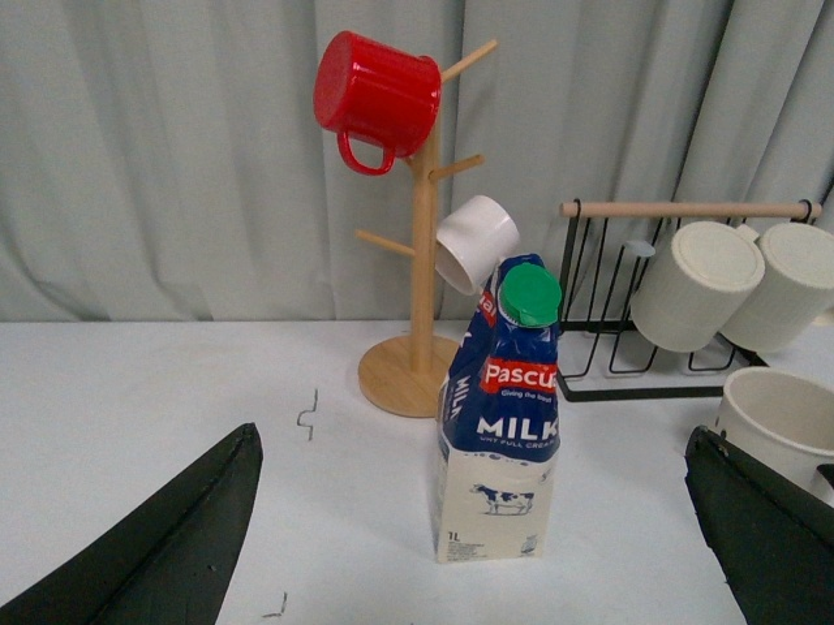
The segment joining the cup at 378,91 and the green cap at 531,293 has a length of eighteen centimetres.
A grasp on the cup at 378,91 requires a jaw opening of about nine centimetres.
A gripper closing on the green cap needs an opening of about three centimetres.
